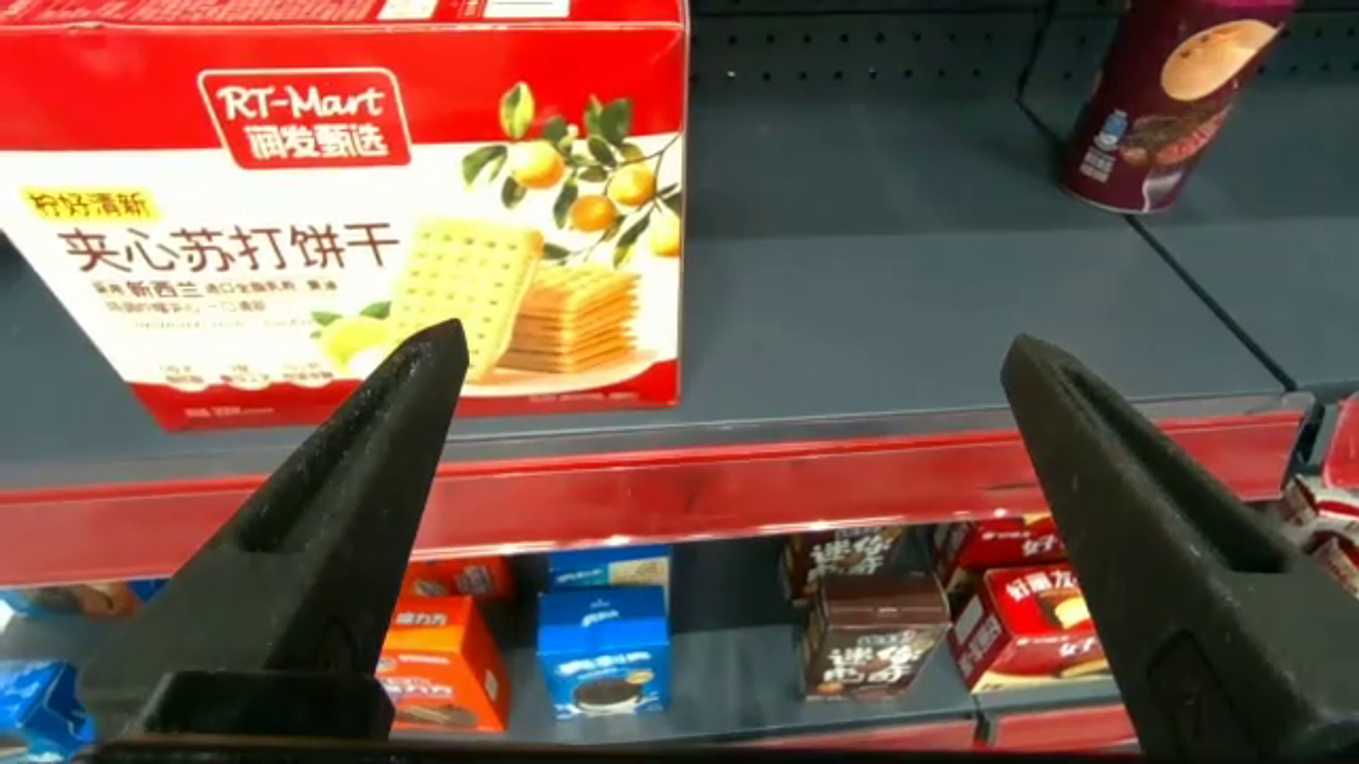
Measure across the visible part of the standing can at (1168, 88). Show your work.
Physical size ≈ 6.4 cm
Edge pixels: (1107, 58), (1225, 117)
Size in pixels = √((1225 - 1107)² + (117 - 58)²) = 132 px
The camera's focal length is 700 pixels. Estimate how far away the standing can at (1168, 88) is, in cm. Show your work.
Distance from the camera = focal length · physical size / size in pixels = 700 · 6.4 / 132 = 33.9 cm
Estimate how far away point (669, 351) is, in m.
0.247
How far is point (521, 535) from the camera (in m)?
0.265
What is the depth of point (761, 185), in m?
0.386
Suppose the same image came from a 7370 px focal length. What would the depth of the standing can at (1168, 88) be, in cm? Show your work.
Distance from the camera = focal length · physical size / size in pixels = 7370 · 6.4 / 132 = 357.3 cm
